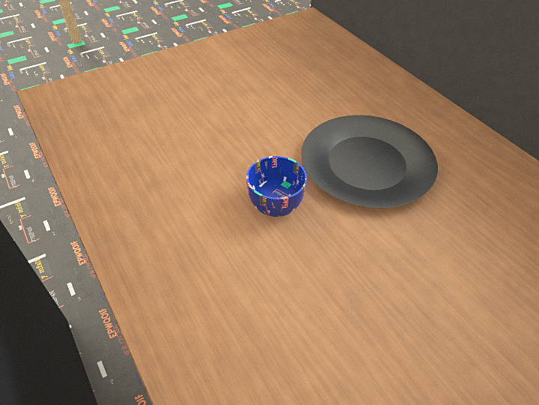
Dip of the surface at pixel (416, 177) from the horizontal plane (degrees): 14
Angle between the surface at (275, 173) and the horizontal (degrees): 77
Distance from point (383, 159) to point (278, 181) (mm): 221
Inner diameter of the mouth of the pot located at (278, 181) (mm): 100
